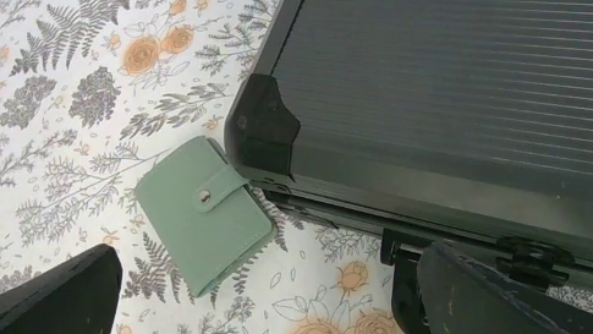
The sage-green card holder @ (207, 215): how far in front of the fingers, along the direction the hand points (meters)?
0.153 m along the approach axis.
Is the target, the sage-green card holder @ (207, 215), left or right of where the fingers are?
From what I can see, left.
